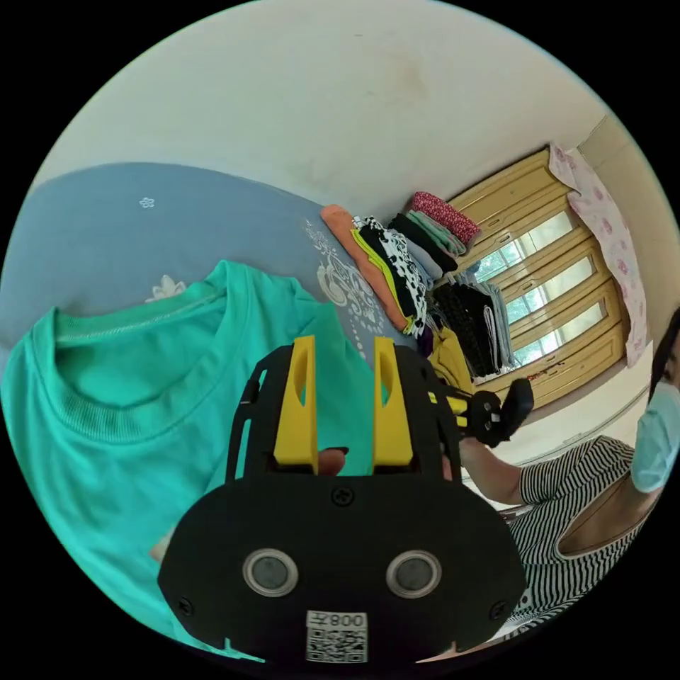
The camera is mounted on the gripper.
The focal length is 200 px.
Range to the spot at (194,409)? Reply in plain English.
=> It's roughly 6.1 inches from the lens.
Distance of the spot at (316,236) from the lens? Reply in plain English.
=> The camera is 21.0 inches from the spot at (316,236).
Find the distance between the spot at (272,484) and the camera. Reply in plain English.
=> It's about 1.9 inches away.
depth check: the spot at (197,312) beyond the spot at (184,435)? Reply YES or NO.
=> YES
In terms of distance to the camera, which is greater: the spot at (444,346) or the spot at (202,430)? Reply in plain English.
=> The spot at (444,346) is the more distant one.
